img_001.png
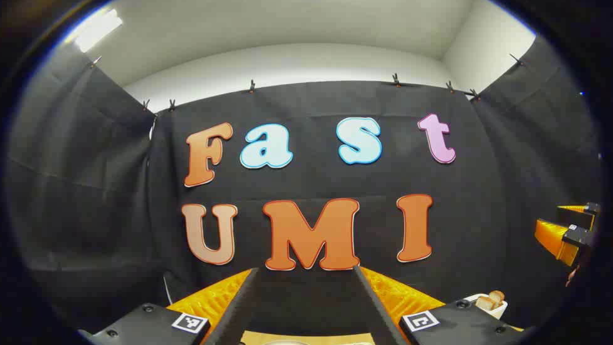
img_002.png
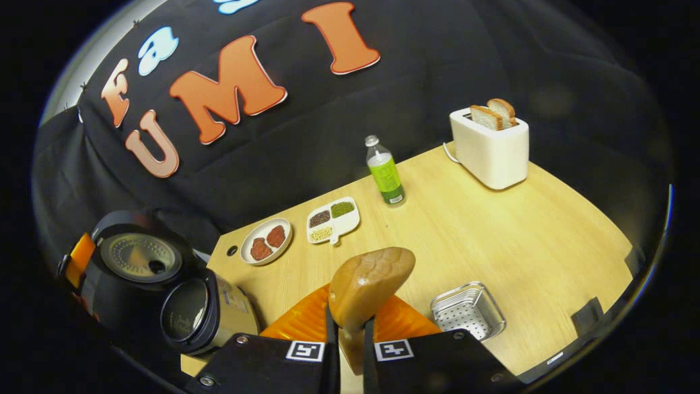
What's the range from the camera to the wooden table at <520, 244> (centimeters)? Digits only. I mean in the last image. 31.2
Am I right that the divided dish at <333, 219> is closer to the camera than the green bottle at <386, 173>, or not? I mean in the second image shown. No.
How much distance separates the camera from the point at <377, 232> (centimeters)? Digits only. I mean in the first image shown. 69.1
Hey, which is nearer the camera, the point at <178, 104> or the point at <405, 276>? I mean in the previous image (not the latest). point at <405, 276>
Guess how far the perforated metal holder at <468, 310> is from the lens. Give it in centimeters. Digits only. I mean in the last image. 26.1
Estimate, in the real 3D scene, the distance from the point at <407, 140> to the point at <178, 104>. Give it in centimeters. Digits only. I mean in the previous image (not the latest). 144.0
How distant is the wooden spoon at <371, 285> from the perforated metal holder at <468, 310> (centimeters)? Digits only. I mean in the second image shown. 30.0
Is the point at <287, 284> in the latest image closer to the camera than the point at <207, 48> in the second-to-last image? Yes.
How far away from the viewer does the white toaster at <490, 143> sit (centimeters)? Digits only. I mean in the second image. 37.8
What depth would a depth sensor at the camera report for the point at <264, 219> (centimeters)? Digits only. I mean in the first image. 76.1
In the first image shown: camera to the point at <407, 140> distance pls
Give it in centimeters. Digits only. 80.1
